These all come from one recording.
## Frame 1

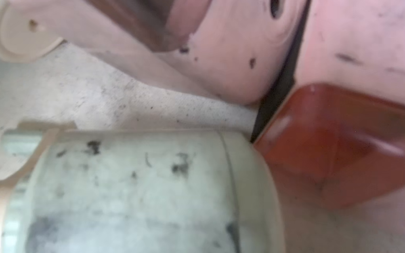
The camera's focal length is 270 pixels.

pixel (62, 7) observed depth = 6.2 cm
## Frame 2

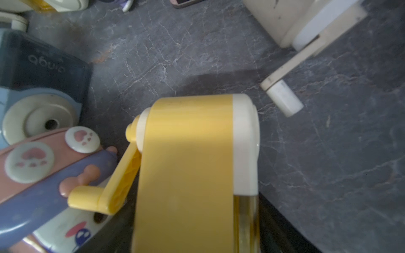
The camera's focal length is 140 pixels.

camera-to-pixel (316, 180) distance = 10.2 cm
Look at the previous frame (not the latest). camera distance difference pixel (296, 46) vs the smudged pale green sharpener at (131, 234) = 3.2 cm
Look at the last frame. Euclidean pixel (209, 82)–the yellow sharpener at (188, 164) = 7.5 cm
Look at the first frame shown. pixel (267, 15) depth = 8.4 cm
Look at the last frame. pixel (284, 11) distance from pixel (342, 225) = 13.7 cm
